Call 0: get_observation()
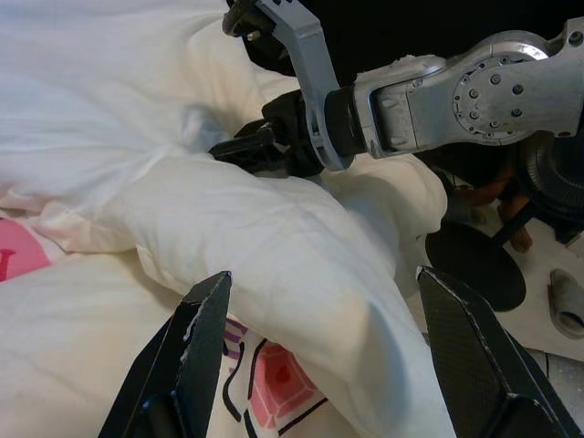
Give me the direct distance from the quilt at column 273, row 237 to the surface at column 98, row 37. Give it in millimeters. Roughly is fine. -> The distance is about 302 mm.
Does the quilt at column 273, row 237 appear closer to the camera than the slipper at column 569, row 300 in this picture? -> Yes.
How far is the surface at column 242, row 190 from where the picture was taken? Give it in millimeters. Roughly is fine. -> Depth: 221 mm.
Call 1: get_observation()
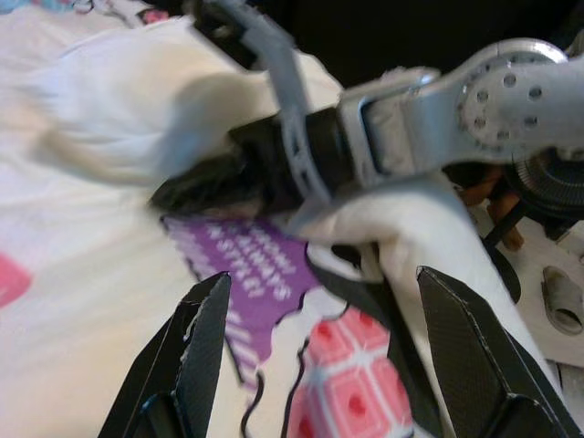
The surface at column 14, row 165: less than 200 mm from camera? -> No.
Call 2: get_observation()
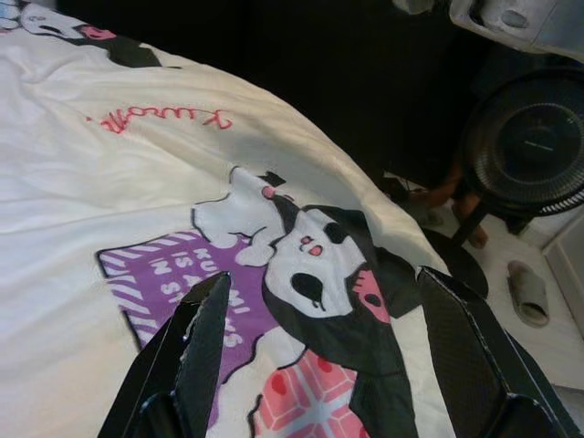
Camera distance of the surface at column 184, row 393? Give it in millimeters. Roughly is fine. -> Its depth is about 73 mm.
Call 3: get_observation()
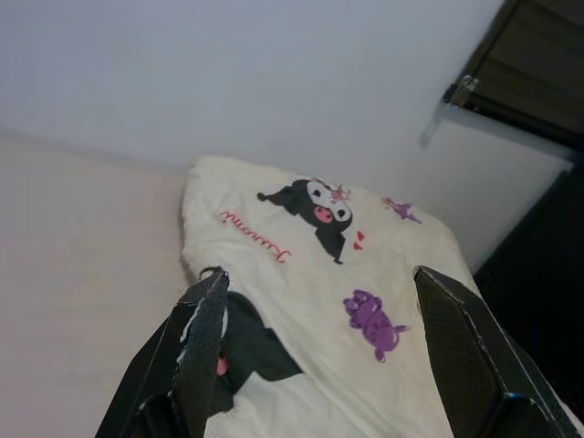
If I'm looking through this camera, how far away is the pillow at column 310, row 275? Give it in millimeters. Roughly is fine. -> The depth is 640 mm.
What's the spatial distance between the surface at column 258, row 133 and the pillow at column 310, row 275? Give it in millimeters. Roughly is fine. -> Around 352 mm, point to point.
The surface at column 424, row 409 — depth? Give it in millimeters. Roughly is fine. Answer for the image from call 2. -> About 214 mm.
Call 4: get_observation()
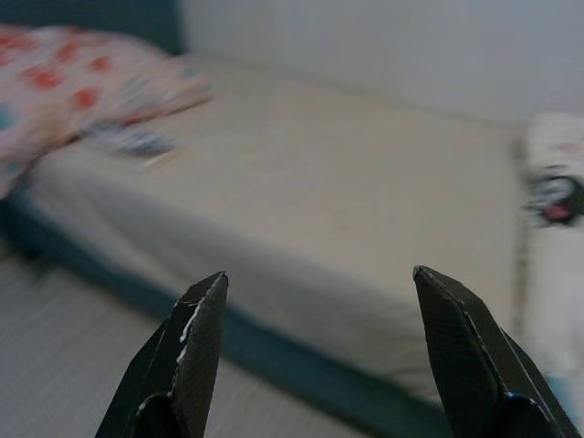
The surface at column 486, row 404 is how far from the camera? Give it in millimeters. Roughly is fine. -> Roughly 72 mm.
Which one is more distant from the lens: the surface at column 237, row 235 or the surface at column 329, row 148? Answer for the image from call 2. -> The surface at column 329, row 148 is more distant.
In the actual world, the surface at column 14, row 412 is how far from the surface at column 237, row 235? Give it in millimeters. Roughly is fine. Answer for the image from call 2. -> The distance is about 146 mm.
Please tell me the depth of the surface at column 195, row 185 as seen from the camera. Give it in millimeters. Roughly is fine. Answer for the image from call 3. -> The surface at column 195, row 185 sits about 692 mm away.
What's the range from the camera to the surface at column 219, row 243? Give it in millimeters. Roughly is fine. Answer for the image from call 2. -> Maybe 245 mm.
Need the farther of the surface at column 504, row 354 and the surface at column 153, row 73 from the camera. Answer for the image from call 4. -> The farther one is the surface at column 153, row 73.
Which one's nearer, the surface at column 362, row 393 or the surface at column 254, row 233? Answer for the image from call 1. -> The nearer one is the surface at column 362, row 393.
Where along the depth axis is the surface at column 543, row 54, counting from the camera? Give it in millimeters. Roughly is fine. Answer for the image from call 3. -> It's roughly 859 mm from the lens.
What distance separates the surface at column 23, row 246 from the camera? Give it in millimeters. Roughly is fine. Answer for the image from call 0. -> The camera is 196 mm from the surface at column 23, row 246.
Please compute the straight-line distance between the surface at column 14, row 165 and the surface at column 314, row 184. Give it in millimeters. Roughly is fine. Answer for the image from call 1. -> My estimate is 202 mm.
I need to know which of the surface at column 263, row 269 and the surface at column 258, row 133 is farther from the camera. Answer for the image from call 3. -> The surface at column 258, row 133, it's more distant.
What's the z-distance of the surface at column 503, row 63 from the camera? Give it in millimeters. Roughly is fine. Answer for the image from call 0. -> 201 mm from the camera.
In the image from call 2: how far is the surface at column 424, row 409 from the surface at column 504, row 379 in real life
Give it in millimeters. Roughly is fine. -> About 169 mm, straight-line.
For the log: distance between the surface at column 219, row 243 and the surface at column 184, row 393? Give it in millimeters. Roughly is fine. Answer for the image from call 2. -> The distance is about 174 mm.
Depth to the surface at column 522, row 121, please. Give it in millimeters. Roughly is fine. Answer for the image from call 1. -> 176 mm, roughly.
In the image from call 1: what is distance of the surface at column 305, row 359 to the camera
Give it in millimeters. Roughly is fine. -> Around 187 mm.
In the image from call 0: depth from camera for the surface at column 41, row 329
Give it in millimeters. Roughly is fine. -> Around 165 mm.
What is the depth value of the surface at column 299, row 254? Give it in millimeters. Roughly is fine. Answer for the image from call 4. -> The surface at column 299, row 254 sits about 562 mm away.
